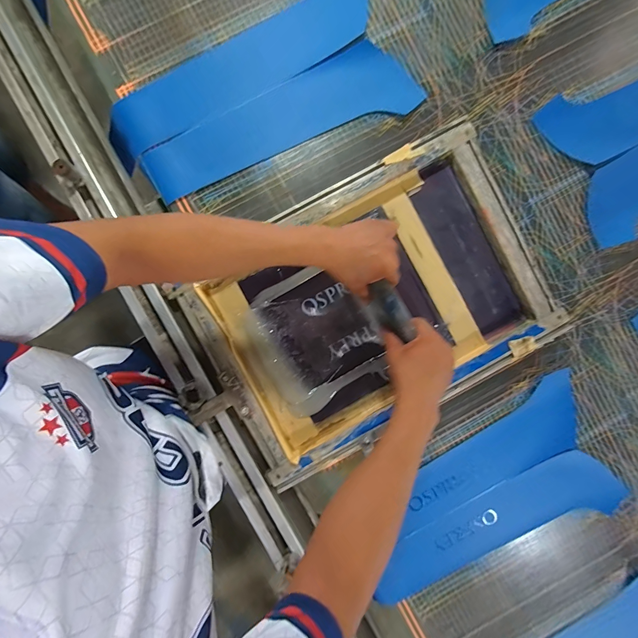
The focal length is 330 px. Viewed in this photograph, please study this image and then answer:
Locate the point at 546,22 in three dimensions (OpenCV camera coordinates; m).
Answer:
(0.373, -0.486, 0.544)

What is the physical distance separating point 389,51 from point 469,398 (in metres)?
0.585

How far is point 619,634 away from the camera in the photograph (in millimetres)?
574

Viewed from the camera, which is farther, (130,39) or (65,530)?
(130,39)

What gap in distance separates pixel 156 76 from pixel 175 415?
52.6cm

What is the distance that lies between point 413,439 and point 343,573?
0.144 meters

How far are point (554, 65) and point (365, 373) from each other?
0.600 metres

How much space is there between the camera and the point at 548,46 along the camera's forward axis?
548 millimetres

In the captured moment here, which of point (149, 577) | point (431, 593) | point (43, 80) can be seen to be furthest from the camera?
point (431, 593)

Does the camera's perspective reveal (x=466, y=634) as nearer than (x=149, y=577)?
No

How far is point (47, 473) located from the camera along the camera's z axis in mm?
202

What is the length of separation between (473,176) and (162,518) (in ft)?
1.977

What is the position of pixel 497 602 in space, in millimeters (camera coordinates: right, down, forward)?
(306, 485, 569)

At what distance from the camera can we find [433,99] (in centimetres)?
54.5

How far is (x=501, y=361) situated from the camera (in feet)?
1.781

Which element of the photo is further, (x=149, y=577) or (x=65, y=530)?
(x=149, y=577)

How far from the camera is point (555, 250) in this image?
56.5cm

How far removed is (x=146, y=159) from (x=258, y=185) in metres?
0.182

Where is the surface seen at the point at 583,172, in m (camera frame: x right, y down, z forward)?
(0.444, -0.246, 0.558)

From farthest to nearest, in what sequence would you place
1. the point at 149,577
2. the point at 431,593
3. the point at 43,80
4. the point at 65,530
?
the point at 431,593
the point at 43,80
the point at 149,577
the point at 65,530

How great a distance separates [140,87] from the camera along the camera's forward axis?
0.525 meters

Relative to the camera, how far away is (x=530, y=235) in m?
0.564

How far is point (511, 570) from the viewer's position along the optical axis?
1.864 feet
